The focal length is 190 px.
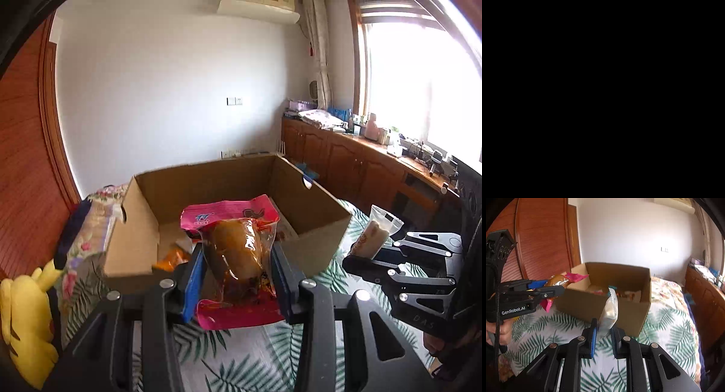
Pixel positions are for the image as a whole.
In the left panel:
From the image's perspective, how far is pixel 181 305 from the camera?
0.220 feet

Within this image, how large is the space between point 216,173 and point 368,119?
5.294 feet

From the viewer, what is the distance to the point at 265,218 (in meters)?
0.141

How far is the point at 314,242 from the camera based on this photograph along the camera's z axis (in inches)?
7.92

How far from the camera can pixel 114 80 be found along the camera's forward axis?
3.859 ft

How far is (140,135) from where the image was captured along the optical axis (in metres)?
1.584

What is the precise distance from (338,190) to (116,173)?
7.316ft

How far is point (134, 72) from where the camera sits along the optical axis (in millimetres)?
1224

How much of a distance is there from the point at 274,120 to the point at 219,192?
192.5 cm

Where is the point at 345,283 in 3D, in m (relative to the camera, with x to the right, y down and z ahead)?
(0.177, 0.140, 0.251)

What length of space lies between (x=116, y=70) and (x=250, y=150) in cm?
175.7

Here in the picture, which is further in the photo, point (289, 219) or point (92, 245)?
point (92, 245)

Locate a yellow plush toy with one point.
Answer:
(24, 329)

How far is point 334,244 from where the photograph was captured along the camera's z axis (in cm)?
23.1

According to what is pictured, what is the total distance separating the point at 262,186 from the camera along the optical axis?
0.418 m

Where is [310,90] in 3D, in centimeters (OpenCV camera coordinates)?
(88.6, -136.3, 188.7)

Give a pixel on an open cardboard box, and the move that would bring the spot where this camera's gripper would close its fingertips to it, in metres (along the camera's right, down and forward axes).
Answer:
(317, 232), offset (0.086, 0.001, 0.060)

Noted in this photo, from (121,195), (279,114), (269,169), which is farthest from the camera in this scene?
(279,114)

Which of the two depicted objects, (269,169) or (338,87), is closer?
(269,169)
